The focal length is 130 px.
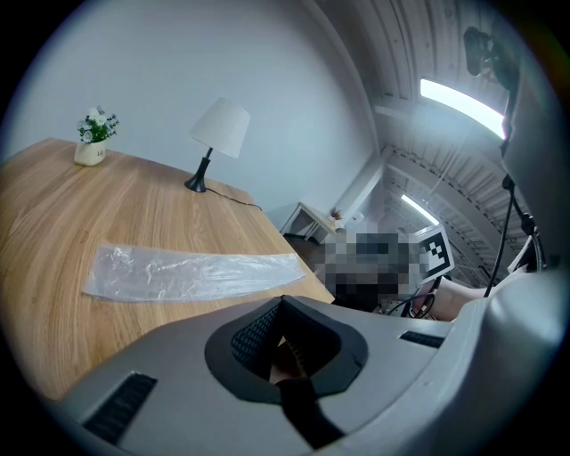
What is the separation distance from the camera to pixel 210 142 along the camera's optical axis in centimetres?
36.0

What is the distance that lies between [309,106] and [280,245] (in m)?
1.455

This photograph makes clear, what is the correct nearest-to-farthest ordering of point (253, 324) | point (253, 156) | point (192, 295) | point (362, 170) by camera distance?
1. point (253, 324)
2. point (192, 295)
3. point (253, 156)
4. point (362, 170)

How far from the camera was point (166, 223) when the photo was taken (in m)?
0.275

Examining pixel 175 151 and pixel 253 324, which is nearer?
pixel 253 324

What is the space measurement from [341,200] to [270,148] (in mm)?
1995

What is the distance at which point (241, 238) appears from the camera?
0.426 meters

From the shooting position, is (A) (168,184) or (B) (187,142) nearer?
(A) (168,184)

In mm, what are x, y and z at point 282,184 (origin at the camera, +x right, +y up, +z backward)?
(-24, 495, -1637)

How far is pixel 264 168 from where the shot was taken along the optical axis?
1.363 metres

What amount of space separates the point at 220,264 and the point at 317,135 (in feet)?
5.598

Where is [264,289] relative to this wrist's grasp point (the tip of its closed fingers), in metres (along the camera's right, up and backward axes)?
(-0.056, -0.105, -0.194)

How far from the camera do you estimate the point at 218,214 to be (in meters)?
0.460

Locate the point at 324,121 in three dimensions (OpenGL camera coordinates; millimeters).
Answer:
(469, 1212, -1323)

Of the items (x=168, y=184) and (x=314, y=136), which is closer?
(x=168, y=184)

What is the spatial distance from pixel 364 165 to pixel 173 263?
3168 mm

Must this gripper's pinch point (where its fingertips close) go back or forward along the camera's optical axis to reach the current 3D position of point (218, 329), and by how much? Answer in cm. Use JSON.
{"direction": "back", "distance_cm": 5.5}

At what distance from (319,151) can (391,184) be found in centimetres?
353.1

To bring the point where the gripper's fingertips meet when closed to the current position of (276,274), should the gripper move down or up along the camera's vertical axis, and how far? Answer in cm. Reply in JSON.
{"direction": "down", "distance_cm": 9.2}

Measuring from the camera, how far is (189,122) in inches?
28.26

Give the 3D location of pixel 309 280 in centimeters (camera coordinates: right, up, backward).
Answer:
(8.6, -19.3, -44.4)

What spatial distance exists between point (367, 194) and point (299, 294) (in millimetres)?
3121

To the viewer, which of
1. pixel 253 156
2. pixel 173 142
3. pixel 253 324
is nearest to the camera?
pixel 253 324

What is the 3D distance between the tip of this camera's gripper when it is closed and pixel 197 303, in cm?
19.3

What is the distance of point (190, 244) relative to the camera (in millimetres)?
278

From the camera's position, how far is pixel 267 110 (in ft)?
3.231

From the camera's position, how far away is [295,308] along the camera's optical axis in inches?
3.19
